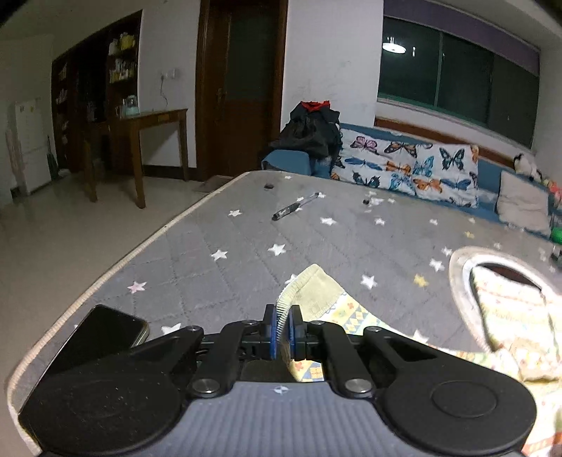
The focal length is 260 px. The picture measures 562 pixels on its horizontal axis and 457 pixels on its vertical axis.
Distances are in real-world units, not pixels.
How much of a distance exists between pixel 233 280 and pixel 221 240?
9.4cm

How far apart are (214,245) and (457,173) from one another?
198.2cm

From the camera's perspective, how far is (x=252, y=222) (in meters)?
0.422

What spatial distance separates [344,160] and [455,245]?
153.3 centimetres

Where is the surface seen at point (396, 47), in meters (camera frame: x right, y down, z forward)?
(1.201, -2.101, 1.936)

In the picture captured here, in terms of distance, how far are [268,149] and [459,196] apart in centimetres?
144.5

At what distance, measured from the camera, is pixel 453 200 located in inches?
63.58

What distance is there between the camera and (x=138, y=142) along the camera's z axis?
1759 millimetres

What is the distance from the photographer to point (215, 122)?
232.1 cm

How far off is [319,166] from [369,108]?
692 mm

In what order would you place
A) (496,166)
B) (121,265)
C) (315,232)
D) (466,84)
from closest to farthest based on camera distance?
(121,265) → (315,232) → (496,166) → (466,84)

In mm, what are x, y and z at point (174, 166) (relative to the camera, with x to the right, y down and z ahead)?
(-1195, -894, 2628)

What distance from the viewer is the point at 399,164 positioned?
67.45 inches

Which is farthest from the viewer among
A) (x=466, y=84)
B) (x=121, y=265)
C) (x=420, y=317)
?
(x=466, y=84)

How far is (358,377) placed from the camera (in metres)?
0.065

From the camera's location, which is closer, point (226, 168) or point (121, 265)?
point (121, 265)

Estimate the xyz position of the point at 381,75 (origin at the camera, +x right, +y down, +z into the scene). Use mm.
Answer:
(1048, -1809, 2162)

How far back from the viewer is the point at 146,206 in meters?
2.131

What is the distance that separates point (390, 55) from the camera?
6.601ft

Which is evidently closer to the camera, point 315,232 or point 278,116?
point 315,232

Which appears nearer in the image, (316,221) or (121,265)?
(121,265)

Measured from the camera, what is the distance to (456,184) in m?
1.616

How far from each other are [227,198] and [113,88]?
3290 mm
